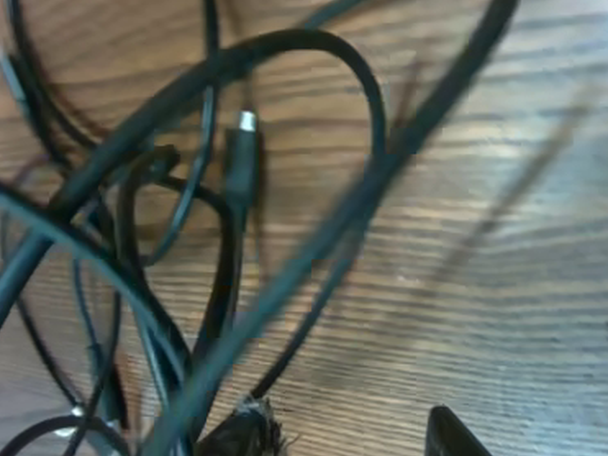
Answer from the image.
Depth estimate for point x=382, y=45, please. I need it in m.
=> Estimated at 0.154 meters.
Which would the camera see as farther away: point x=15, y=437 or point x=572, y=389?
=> Probably point x=15, y=437.
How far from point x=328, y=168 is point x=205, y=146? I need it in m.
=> It's about 0.050 meters.
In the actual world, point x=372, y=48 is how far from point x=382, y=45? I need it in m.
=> Looks like 0.003 meters.
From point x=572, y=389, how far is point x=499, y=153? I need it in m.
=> Close to 0.070 meters.
